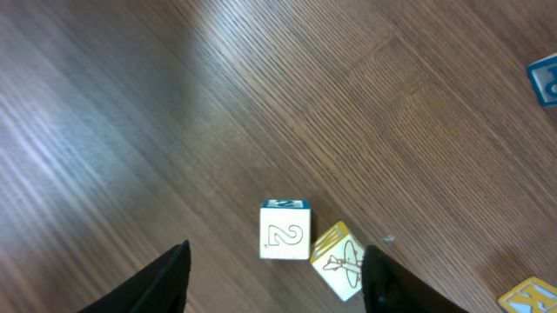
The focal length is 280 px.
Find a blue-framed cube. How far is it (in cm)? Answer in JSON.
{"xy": [542, 69], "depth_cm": 17.6}
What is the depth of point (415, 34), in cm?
18.8
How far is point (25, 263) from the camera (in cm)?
20.5
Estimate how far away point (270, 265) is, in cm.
19.7
